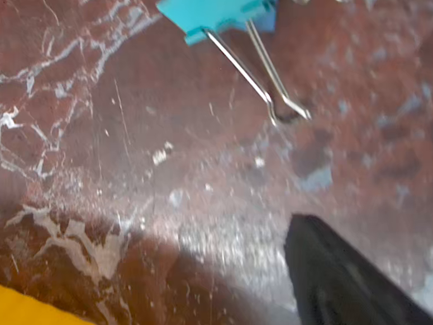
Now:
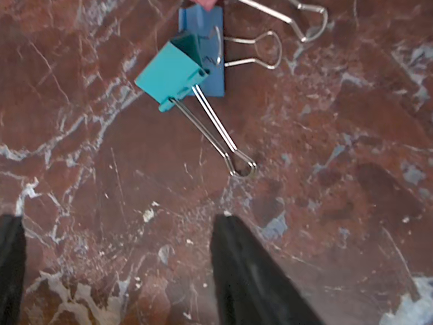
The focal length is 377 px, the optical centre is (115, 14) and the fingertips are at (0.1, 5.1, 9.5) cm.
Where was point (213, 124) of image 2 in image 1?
[262, 64]
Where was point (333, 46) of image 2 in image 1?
out of view
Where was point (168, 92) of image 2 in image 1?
[203, 21]
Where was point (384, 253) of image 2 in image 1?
out of view
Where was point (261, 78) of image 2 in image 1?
[324, 10]
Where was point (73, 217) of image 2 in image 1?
[64, 152]
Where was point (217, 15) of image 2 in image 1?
out of view
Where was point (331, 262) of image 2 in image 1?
[380, 219]
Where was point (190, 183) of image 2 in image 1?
[216, 126]
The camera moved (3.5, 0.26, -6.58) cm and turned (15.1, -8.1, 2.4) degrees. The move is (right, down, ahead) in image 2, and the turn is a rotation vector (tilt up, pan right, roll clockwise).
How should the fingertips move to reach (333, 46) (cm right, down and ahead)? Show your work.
Same point in image 1: out of view, so can't triangulate
Depth by eye ≈ 20.0 cm
Right of the camera = (x - centre x) · depth / focal length = (333 - 115) · 20.0 / 377 = 11.6 cm
Down from the camera = (y - centre y) · depth / focal length = (46 - 14) · 20.0 / 377 = 1.7 cm
Offset = (right, down, depth) - fingertips = (11.6, 1.7, 20.0) - (0.1, 5.1, 9.5) = (11.5, -3.4, 10.5) cm
Between the fingers? no
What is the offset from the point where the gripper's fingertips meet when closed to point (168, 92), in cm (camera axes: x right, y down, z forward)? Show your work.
Same point in image 1: (203, 21)
Lens distortion: small
With the camera's turn undone = (203, 21) rotated by (-15.1, 8.1, -2.4) degrees = (269, 121)
Disparity in x = 269 - 168 = 101 px
Pixels from centre = 269 - 115 = 154 px
Depth = (focal length · move right - pixels from centre · move ahead) / disparity = (377 · 3.5 - 154 · (-6.58)) / 101 = (1319.5 - (-1013.32)) / 101 = 2332.82 / 101 = 23.1 cm
Right of the camera ≈ 3.2 cm
Down from the camera ≈ 4.4 cm
Offset = (right, down, depth) - fingertips = (3.2, 4.4, 23.1) - (0.1, 5.1, 9.5) = (3.1, -0.7, 13.6) cm
Between the fingers? no
